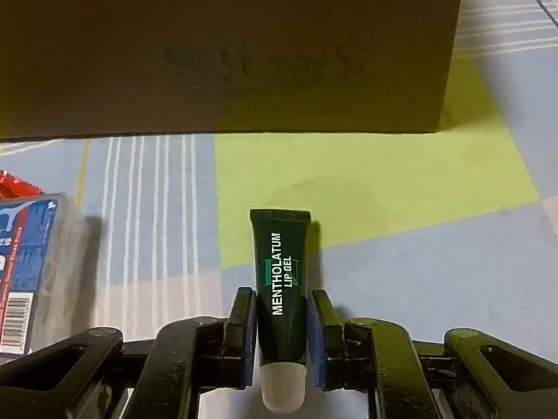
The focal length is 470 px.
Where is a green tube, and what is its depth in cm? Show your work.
Location: (280, 231)
Endpoints: (280, 209), (280, 412)
Size in the image = 412 - 209 = 203 px
Physical size: about 6.2 cm
Distance from the camera = focal length * physical size / size in the image = 470 * 6.2 / 203 = 14.4 cm
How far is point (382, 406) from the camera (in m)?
0.064
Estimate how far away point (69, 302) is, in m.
0.187
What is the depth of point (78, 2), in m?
0.164
